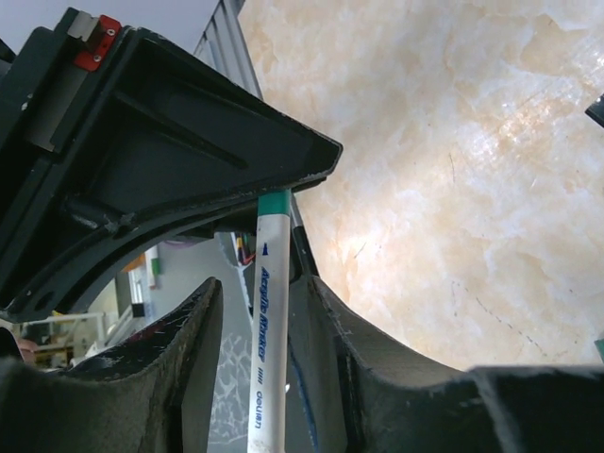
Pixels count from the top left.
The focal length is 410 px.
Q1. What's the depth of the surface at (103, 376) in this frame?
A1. Approximately 5.9 cm

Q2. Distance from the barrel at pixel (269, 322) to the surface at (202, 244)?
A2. Approximately 47.8 cm

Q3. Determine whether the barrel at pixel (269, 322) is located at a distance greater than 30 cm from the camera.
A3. No

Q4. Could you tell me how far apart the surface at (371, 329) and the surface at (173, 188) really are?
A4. Approximately 8.0 cm

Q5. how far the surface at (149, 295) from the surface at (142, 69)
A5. Approximately 70.1 cm

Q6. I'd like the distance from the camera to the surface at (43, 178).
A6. Approximately 11.5 cm

